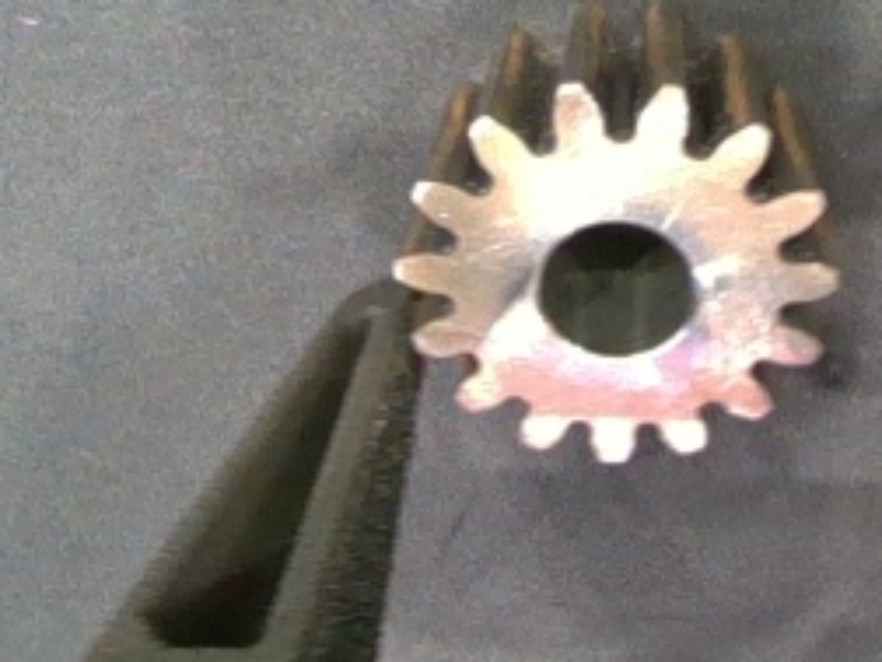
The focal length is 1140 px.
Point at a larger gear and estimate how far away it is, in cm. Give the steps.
Pixel: (600, 194)
Opposite edges: (397, 271), (834, 271)
Size in the image = 834 - 397 = 437 px
Actual size ≈ 4.0 cm
Distance from the camera = focal length * actual size / size in the image = 1140 * 4.0 / 437 = 10.4 cm
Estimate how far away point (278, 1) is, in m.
0.118
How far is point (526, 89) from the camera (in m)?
0.111
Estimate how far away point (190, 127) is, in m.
0.126
